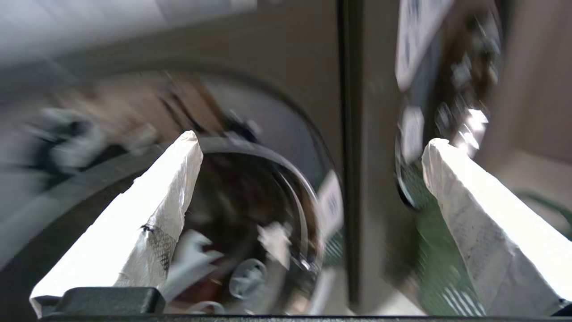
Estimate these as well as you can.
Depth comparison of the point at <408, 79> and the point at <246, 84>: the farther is the point at <408, 79>.
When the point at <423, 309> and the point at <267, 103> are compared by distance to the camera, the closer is the point at <267, 103>.
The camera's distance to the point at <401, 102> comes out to 53.0 cm.
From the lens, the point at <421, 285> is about 81.7 cm away.
